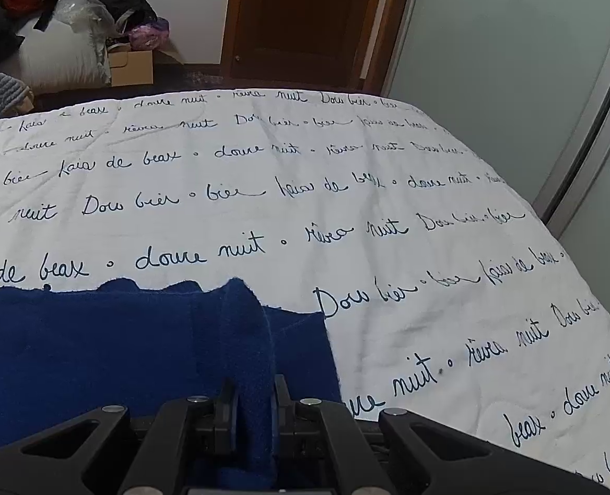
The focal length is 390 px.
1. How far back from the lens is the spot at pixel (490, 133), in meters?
approx. 0.861 m
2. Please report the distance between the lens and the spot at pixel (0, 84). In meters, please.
approx. 0.568 m
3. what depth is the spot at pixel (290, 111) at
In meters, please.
approx. 0.445 m
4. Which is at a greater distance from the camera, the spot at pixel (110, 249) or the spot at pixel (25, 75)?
the spot at pixel (25, 75)
